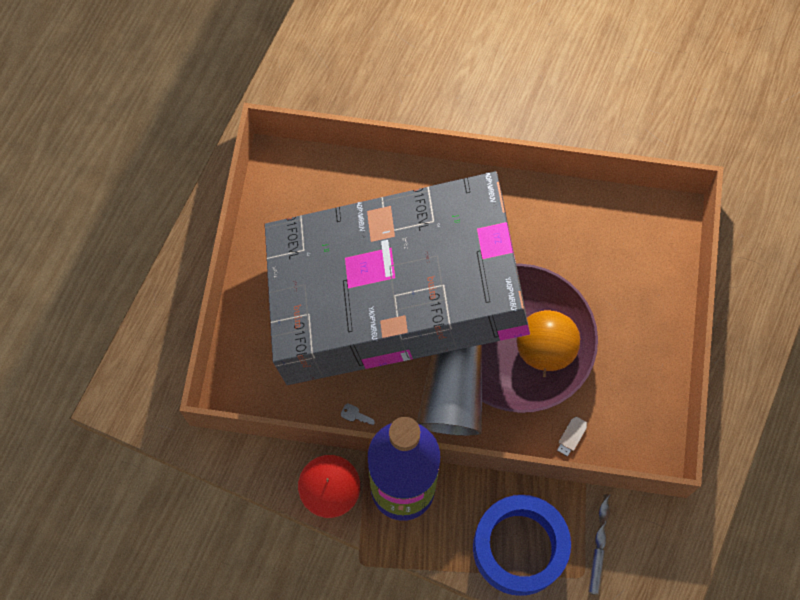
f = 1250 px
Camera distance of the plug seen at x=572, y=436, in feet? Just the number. 5
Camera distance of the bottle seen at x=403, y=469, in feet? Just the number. 4
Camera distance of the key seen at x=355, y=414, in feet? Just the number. 5
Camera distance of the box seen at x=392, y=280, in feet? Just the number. 5
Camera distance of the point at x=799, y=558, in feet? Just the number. 7
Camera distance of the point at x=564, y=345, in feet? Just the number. 5
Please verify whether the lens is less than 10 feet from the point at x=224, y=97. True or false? True
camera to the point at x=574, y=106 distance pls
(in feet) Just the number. 5
